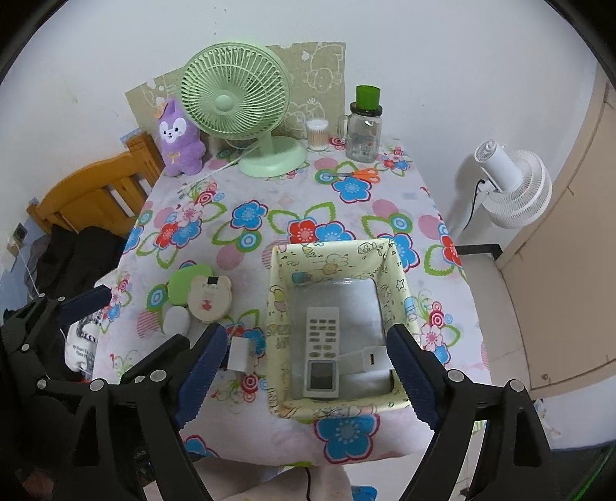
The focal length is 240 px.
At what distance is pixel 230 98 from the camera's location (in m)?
0.312

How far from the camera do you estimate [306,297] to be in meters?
0.347

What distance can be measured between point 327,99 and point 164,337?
2.138ft

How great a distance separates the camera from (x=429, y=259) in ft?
1.239

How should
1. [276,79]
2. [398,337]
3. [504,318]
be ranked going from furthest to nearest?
1. [504,318]
2. [276,79]
3. [398,337]

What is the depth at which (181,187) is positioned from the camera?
1.767 feet

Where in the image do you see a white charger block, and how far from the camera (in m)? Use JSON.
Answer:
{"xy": [370, 358], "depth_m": 0.235}

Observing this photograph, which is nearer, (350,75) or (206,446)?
(206,446)

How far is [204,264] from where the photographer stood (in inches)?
15.78

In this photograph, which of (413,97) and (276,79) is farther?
(413,97)

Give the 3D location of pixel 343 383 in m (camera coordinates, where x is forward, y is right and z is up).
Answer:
(0.280, 0.049, -0.156)

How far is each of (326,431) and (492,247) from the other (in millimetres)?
1480

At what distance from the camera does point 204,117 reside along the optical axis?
352mm

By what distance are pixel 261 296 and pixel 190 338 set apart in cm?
13.6

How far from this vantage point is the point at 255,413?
0.272m

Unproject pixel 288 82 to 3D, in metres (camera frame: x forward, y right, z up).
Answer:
(0.312, -0.029, 0.304)

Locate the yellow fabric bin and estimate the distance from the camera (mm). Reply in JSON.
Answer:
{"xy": [331, 262], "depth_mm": 309}

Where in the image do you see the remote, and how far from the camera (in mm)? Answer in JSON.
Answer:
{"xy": [322, 353], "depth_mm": 285}

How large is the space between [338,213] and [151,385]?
1.383 ft

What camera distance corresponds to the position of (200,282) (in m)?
0.362
